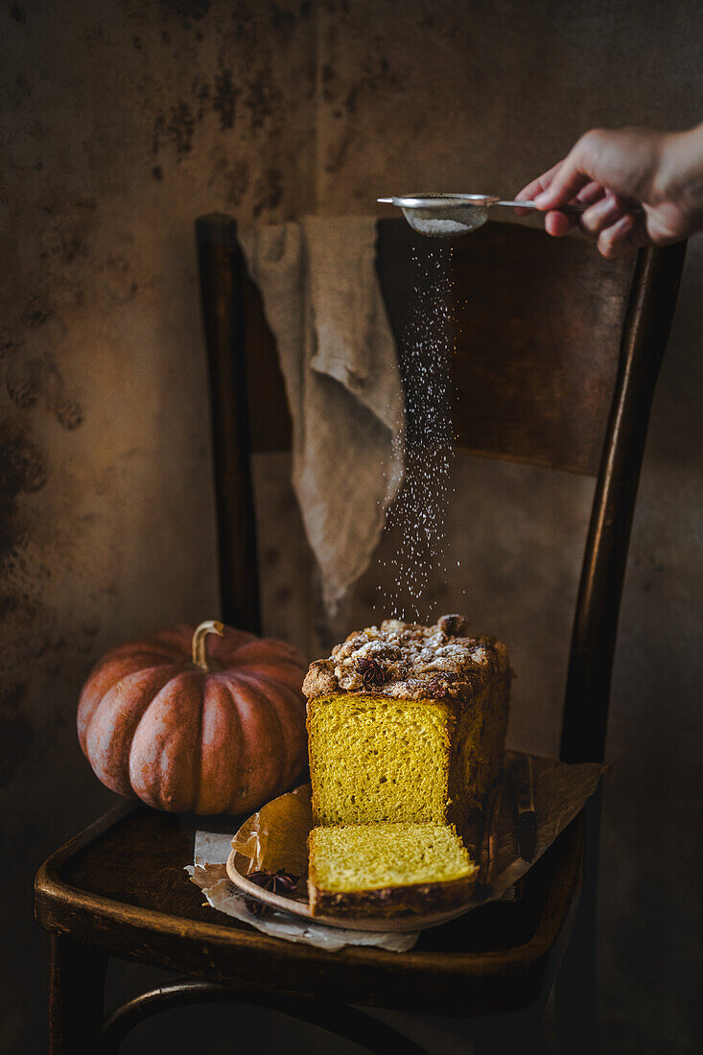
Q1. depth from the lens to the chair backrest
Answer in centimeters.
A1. 120.5 centimeters.

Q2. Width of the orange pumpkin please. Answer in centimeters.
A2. 17.4 centimeters.

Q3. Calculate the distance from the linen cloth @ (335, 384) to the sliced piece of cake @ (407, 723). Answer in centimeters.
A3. 41.4 centimeters.

